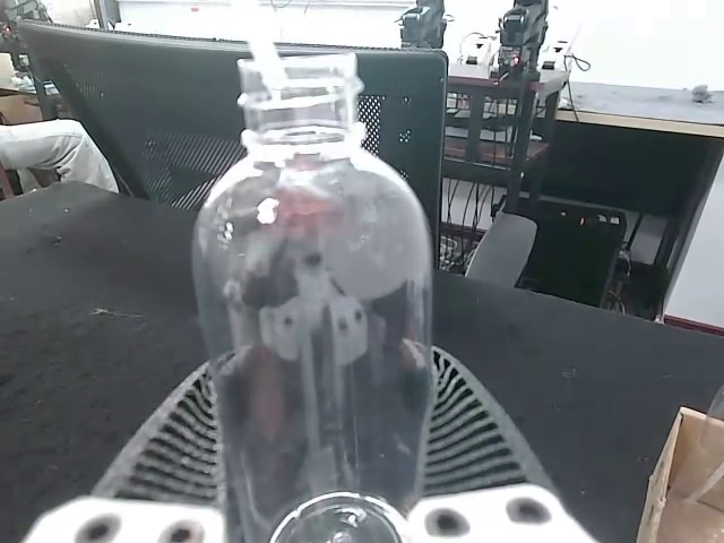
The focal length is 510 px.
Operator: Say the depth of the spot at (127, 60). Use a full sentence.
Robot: In camera coordinates, the spot at (127, 60) has a depth of 21.4 inches.
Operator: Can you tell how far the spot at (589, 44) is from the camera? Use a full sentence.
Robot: From the viewpoint of this photo, the spot at (589, 44) is 53.7 inches away.
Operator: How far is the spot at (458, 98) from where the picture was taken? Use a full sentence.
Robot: Relative to the camera, the spot at (458, 98) sits at a depth of 44.9 inches.
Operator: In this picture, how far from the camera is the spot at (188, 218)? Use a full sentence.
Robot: The spot at (188, 218) has a depth from the camera of 24.2 inches.
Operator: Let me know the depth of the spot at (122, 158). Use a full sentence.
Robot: The scene depth at the spot at (122, 158) is 26.8 inches.
